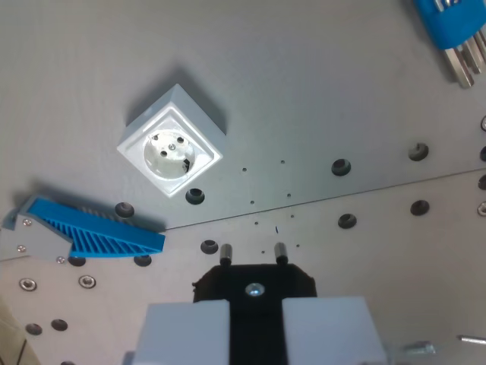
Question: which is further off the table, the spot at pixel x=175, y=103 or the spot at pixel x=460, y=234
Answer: The spot at pixel x=175, y=103.

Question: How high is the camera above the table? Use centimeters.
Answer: 38.0 cm.

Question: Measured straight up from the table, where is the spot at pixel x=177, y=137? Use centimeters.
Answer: 3.4 cm.

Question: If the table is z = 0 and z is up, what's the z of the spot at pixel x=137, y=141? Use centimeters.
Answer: 5.1 cm.

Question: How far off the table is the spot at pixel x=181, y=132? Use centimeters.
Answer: 4.9 cm.

